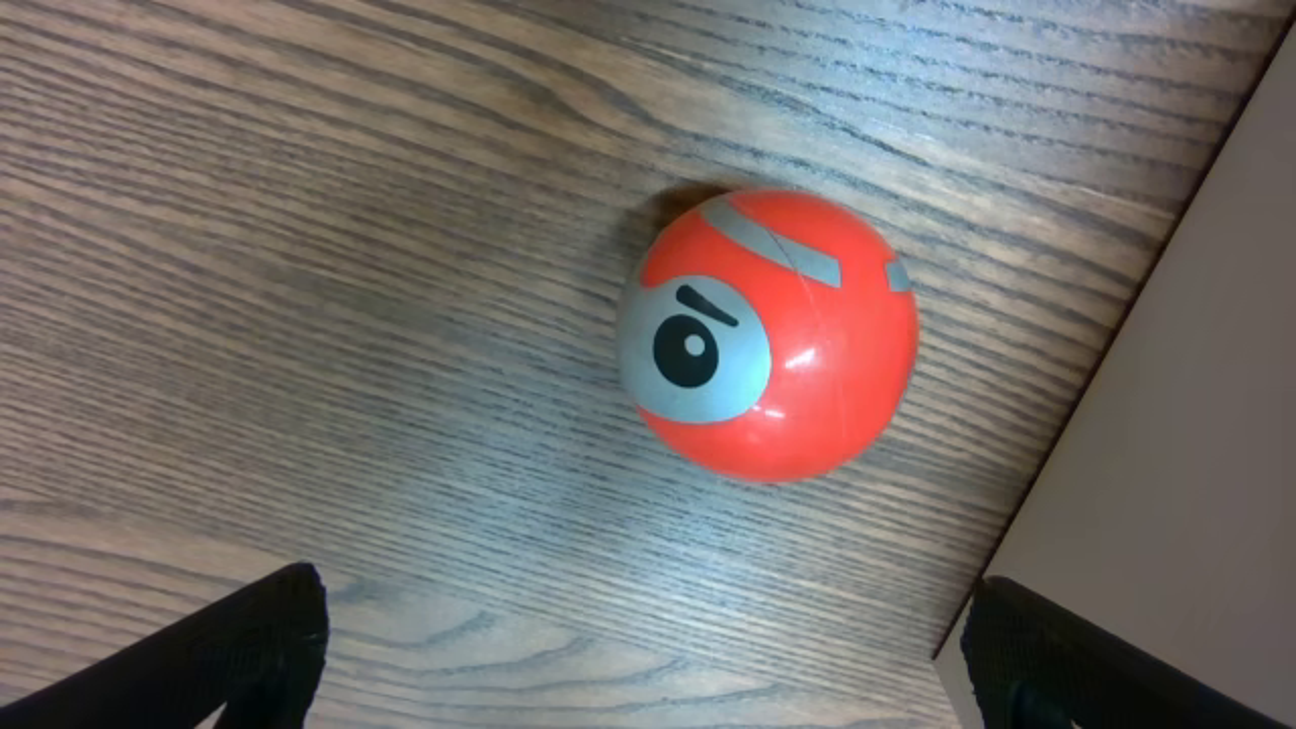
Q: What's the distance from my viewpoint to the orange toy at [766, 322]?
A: 0.107 m from the camera.
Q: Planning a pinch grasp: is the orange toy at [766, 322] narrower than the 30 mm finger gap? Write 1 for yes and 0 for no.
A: 0
